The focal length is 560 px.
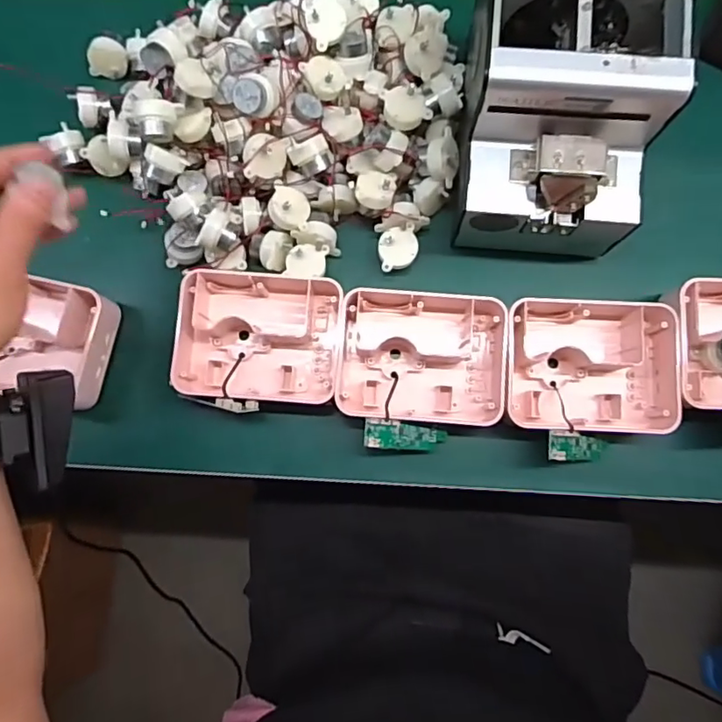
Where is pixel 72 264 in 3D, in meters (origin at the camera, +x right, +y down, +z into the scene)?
(-0.252, -0.085, 0.485)

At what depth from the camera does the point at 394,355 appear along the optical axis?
1.501 ft

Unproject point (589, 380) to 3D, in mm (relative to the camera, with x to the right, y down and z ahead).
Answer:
(184, 16, 449)

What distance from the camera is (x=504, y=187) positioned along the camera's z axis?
1.306 feet

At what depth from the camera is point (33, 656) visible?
36.2 cm

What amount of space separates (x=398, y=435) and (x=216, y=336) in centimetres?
17.0

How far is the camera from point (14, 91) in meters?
0.55

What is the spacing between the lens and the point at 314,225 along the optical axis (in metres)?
0.45

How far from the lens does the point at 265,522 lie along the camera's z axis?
0.57 meters

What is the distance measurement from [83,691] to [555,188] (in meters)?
1.01

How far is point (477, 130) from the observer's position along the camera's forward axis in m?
0.40

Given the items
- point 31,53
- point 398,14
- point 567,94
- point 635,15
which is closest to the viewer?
point 567,94

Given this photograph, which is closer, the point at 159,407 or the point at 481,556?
the point at 159,407

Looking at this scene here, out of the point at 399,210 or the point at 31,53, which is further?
the point at 31,53

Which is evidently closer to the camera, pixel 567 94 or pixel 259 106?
pixel 567 94

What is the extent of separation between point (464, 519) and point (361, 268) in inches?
10.89

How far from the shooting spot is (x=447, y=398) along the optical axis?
0.45 metres

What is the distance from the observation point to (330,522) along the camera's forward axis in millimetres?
581

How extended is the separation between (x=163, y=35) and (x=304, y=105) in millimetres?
122

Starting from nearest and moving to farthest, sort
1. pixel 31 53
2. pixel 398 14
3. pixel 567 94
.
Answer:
pixel 567 94
pixel 398 14
pixel 31 53

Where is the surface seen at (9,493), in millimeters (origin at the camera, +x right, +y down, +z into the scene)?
(-224, 84, 353)

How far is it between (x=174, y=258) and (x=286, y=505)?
274 millimetres

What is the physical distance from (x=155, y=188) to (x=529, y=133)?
30.2 cm
